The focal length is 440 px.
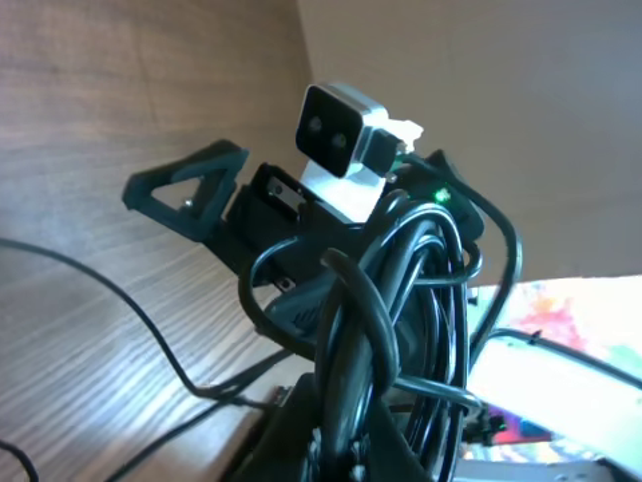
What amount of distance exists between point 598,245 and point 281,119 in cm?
60.2

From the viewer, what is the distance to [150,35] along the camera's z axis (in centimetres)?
42.2

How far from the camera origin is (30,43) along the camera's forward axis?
308 millimetres

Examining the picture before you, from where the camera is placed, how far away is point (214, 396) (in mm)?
453

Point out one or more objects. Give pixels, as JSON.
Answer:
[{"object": "cables", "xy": [377, 322]}]

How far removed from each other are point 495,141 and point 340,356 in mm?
780

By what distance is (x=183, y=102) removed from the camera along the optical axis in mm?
460

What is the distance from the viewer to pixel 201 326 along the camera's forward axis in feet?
1.460

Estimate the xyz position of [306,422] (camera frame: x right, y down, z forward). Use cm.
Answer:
(-0.2, 2.9, 7.0)

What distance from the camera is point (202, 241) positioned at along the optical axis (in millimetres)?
274

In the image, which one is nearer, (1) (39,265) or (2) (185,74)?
(1) (39,265)

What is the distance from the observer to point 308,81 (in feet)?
2.615

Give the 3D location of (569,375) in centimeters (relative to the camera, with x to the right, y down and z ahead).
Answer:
(17.8, 9.6, 30.1)

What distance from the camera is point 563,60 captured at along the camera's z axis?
69.3 cm

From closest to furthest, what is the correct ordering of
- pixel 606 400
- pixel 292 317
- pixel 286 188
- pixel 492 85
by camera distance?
pixel 292 317 < pixel 286 188 < pixel 606 400 < pixel 492 85

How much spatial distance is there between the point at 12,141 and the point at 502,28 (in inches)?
28.21

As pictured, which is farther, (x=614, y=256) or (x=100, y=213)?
(x=614, y=256)

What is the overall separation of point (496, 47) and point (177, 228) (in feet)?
2.240
